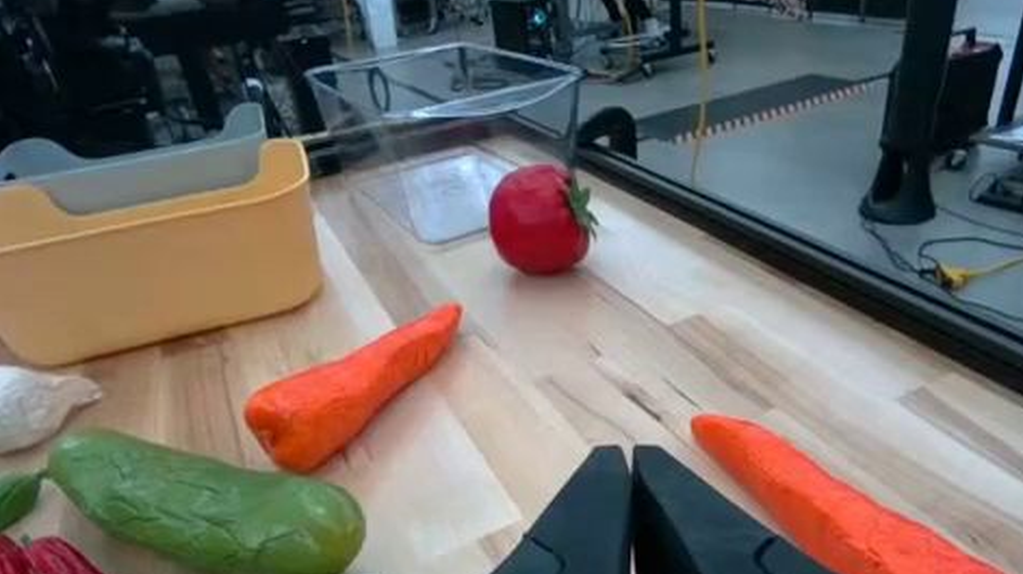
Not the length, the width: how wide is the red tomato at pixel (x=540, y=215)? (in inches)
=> 2.5
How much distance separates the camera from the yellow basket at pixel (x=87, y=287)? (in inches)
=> 15.4
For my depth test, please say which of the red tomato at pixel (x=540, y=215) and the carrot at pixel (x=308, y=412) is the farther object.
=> red tomato
